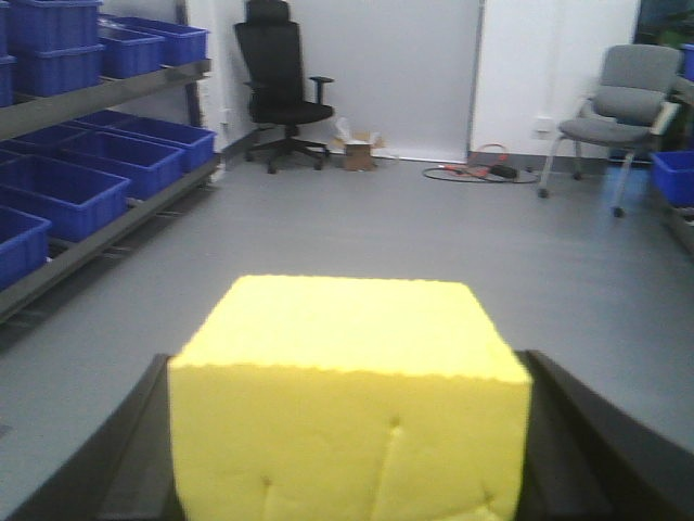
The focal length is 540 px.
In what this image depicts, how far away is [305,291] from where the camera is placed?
10.2 cm

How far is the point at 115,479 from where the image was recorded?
0.08 m

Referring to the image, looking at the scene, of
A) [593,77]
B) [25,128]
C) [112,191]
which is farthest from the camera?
[593,77]

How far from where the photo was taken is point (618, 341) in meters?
1.87

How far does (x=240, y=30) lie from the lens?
3687mm

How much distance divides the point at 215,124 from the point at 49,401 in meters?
2.41

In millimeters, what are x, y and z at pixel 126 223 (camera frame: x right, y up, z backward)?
(-952, 82, -2352)

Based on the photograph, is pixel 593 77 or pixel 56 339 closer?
pixel 56 339

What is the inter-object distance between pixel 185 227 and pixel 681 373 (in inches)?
88.89

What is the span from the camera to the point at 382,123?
4.05 m

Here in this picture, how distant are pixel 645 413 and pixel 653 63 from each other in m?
2.44

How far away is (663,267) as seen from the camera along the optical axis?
239.8 centimetres

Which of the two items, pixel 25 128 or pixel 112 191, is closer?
pixel 25 128

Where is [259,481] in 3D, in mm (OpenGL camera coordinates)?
(-13, -37, -83)

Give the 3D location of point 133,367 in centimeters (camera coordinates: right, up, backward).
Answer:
(-67.2, -40.3, -172.3)

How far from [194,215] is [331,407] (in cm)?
302.3

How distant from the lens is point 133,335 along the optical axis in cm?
188.9

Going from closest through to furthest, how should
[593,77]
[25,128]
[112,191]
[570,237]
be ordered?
1. [25,128]
2. [112,191]
3. [570,237]
4. [593,77]

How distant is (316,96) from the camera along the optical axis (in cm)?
394.1

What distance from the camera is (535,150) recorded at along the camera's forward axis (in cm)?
378.7

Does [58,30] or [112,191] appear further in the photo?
[112,191]

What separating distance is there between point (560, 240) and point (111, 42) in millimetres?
2243

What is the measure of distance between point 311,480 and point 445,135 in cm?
404.6
